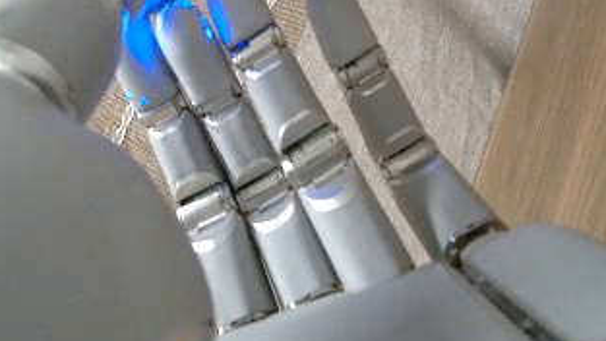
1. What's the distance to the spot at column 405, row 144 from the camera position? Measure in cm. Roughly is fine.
About 13 centimetres.
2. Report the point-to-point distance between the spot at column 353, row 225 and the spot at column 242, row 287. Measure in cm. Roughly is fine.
About 3 centimetres.
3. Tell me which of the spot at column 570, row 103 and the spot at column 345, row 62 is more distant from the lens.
The spot at column 570, row 103.
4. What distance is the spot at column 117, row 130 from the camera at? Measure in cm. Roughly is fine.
About 49 centimetres.
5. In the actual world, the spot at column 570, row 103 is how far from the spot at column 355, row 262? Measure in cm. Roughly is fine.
About 37 centimetres.
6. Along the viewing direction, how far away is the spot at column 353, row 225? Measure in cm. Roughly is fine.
About 11 centimetres.
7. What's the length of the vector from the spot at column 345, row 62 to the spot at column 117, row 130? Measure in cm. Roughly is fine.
About 43 centimetres.
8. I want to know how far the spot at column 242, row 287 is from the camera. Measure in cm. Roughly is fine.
About 12 centimetres.
